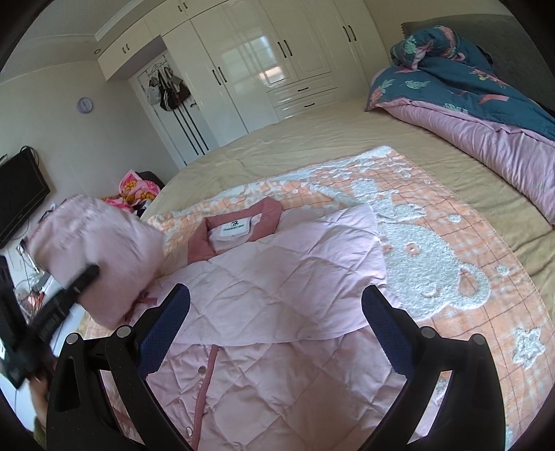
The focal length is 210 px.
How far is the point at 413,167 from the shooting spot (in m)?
0.424

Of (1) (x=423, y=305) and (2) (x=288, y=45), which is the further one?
(2) (x=288, y=45)

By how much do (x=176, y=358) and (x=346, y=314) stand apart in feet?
0.847

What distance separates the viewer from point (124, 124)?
203.8 cm

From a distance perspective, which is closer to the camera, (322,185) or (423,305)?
(423,305)

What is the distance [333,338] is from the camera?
20.6cm

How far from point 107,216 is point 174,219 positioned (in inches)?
18.04

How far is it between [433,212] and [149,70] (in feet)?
11.697

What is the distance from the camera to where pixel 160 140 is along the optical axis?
2.788m

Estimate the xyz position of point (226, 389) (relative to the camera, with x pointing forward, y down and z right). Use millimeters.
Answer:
(200, 196, -60)

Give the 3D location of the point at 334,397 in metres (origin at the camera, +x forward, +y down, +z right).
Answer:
(0.153, 0.165, 0.057)

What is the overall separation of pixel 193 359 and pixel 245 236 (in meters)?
0.262

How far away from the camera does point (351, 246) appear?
0.859 ft

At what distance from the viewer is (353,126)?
2.643ft

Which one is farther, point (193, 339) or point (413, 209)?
point (413, 209)

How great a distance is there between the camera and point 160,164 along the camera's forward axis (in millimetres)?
2687

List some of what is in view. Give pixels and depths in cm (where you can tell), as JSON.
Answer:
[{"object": "pale pink quilted jacket", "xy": [277, 287], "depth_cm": 26.7}, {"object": "TV", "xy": [20, 194]}, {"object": "orange patterned blanket", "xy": [433, 243], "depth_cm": 26.0}]

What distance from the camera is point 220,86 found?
1.964 meters
